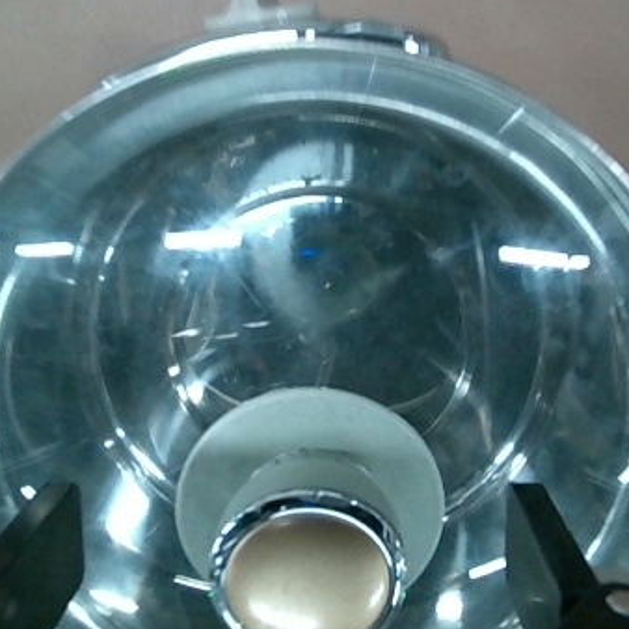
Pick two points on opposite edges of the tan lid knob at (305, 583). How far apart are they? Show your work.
Actual size: about 3.6 cm
Endpoints: (242, 626), (377, 536)
Size in the image = sqrt((377 - 242)^2 + (626 - 536)^2) = 162 px
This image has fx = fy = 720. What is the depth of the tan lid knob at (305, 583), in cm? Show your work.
Distance = focal length * actual size / size in the image = 720 * 3.6 / 162 = 16.0 cm
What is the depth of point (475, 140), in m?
0.198
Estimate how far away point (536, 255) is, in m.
0.209
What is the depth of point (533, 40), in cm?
32.5
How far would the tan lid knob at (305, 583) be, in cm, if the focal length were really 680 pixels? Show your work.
Distance = focal length * actual size / size in the image = 680 * 3.6 / 162 = 15.1 cm
